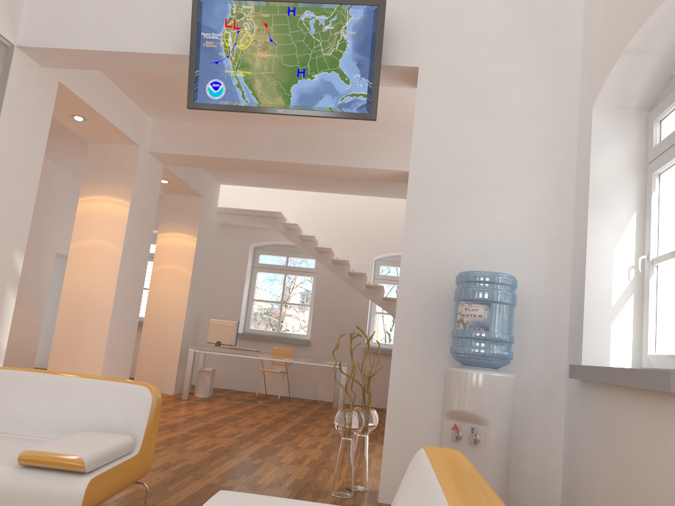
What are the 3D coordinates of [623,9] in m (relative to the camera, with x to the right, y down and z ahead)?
(1.61, -1.37, 3.29)

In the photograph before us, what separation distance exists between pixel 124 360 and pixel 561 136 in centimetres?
539

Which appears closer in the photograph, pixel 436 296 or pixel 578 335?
pixel 578 335

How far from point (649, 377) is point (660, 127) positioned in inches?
73.5

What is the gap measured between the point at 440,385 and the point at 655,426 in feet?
5.09

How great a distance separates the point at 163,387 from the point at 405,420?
5.67 meters

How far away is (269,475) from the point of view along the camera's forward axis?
4.15 metres

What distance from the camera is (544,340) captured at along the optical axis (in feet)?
12.5

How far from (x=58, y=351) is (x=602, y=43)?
19.8ft

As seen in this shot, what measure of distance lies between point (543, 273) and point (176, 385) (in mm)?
6274

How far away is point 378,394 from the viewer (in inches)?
396

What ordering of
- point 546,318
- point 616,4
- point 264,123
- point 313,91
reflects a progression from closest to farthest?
point 616,4
point 546,318
point 313,91
point 264,123

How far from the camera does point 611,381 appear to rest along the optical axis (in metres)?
2.77

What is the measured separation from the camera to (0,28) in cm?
441

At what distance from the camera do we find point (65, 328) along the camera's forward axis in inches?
256

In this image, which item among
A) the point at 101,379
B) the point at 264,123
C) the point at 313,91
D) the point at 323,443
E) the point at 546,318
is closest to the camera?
the point at 101,379

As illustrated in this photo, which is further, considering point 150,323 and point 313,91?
point 150,323

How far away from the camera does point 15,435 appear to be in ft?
9.14

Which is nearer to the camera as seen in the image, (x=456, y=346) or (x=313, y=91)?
(x=456, y=346)

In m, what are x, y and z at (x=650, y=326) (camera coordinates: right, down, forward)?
(1.79, 0.42, 3.34)

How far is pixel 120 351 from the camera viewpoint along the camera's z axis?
678cm

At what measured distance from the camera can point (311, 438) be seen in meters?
5.98

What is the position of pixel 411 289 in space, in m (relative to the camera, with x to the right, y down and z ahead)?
(0.50, 0.25, 3.94)
